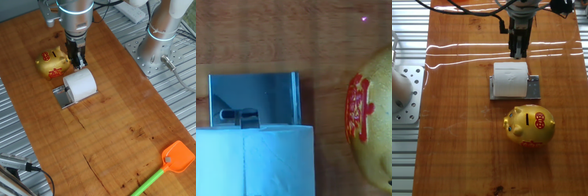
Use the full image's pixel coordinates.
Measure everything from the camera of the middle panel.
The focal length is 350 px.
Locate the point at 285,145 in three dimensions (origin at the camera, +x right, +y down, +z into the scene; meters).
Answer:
(-0.007, 0.039, 0.294)

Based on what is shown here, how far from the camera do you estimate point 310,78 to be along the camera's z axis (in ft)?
1.340

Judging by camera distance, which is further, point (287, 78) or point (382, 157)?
point (287, 78)

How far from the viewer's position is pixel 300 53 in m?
0.408

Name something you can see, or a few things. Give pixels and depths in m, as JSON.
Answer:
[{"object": "roll", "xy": [252, 166], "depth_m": 0.280}, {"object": "shelf", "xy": [255, 91], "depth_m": 0.392}]

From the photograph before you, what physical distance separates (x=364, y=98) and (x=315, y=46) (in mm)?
109

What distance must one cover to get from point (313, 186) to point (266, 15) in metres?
0.197

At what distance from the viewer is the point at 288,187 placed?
0.292 meters

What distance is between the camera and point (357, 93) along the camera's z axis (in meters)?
0.341

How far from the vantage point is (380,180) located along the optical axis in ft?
1.112

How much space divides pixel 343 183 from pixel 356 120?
10.2cm

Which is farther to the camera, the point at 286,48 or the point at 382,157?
the point at 286,48

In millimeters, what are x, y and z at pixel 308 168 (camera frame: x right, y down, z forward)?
(12, 63, 316)

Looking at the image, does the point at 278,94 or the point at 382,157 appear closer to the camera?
the point at 382,157

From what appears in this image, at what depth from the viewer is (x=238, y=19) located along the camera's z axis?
399mm

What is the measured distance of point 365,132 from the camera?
0.327m

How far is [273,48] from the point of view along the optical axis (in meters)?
0.404

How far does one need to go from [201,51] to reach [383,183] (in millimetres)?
234
